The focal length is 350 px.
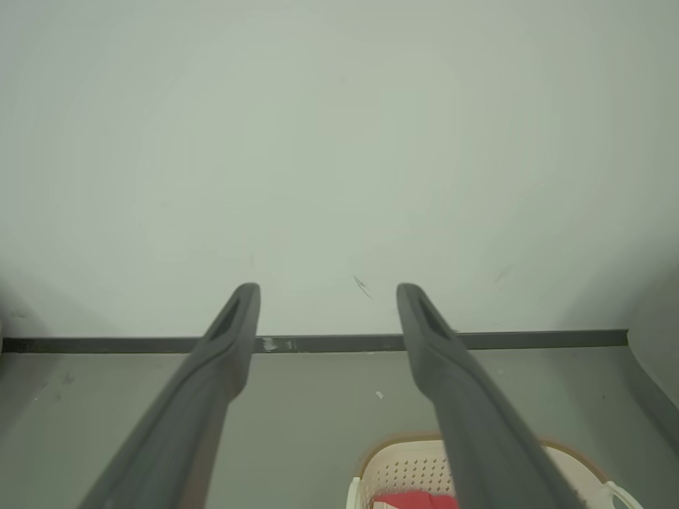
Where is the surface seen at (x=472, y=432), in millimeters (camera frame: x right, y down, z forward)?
(25, 33, 65)

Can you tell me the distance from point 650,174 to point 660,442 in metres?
0.431

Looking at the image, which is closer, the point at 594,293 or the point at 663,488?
the point at 663,488

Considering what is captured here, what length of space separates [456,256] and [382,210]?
6.35 inches

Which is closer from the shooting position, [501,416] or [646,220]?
[501,416]

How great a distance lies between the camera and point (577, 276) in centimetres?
63.0

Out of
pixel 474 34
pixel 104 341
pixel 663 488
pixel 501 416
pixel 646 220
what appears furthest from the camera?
pixel 104 341

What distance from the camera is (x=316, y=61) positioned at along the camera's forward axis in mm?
455

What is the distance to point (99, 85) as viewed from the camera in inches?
18.74

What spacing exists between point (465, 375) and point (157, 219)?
0.624m

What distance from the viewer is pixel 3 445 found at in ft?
1.882

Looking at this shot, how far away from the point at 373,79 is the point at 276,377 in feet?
1.840

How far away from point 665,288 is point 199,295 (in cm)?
78.6

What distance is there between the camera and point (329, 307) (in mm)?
689

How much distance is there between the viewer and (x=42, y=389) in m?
0.677

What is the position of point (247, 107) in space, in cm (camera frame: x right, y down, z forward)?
(-13.0, -21.0, 48.9)

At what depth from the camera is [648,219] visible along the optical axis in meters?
0.561

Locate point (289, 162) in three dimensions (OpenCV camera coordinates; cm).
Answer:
(-7.6, -14.2, 53.1)

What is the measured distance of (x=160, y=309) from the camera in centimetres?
70.3

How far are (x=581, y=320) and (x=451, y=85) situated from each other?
53.8cm

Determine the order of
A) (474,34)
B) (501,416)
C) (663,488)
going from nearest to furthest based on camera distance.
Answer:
(501,416) → (474,34) → (663,488)

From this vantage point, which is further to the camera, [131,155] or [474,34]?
[131,155]

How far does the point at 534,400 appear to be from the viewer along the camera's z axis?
0.623 m
